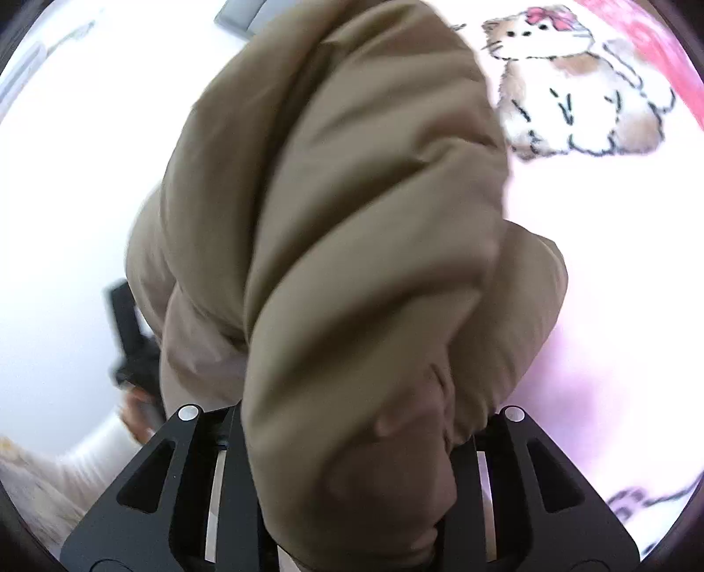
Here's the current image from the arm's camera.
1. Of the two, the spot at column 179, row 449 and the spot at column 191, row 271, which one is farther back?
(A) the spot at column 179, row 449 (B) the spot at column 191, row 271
(B) the spot at column 191, row 271
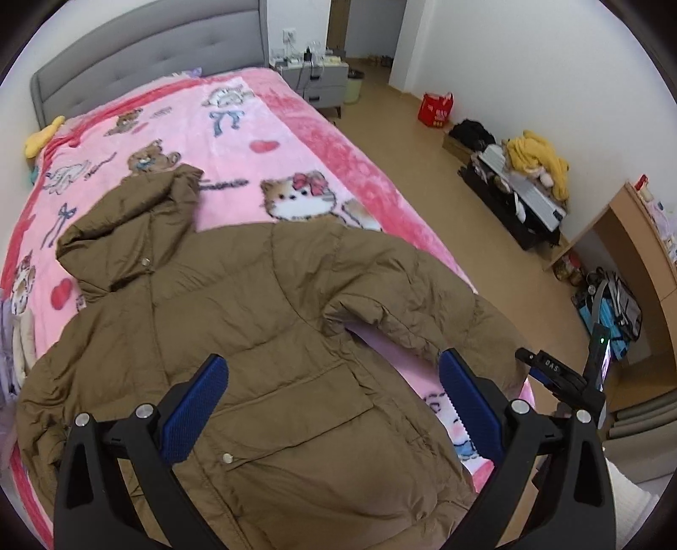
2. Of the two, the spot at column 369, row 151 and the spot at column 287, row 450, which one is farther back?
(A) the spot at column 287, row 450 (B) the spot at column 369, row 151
(B) the spot at column 369, row 151
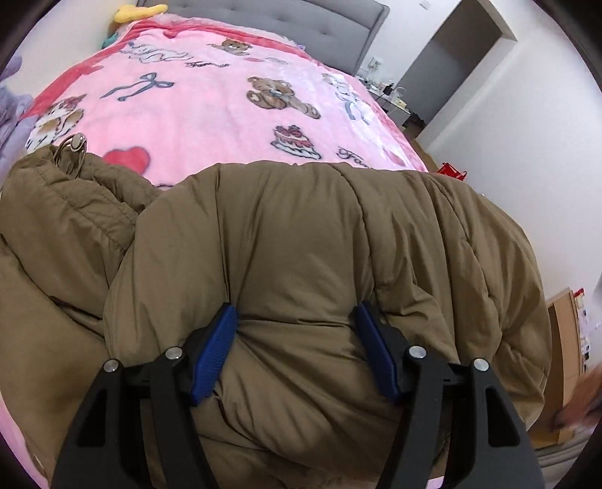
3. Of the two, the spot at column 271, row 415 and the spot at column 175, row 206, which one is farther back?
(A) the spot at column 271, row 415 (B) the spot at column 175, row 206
(B) the spot at column 175, row 206
